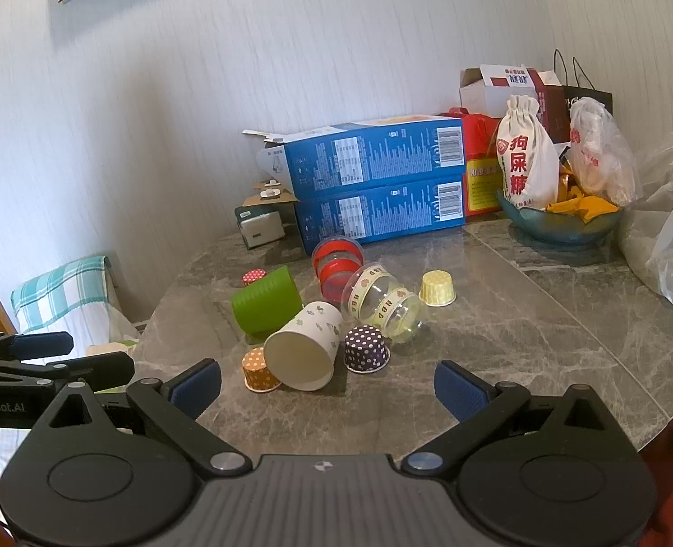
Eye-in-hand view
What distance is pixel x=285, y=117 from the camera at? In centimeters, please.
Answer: 72.4 cm
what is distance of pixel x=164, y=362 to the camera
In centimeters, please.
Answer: 40.0 cm
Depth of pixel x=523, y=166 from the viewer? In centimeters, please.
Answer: 44.7 cm
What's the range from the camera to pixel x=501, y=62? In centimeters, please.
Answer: 70.6 cm
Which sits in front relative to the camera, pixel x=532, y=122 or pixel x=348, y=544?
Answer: pixel x=348, y=544
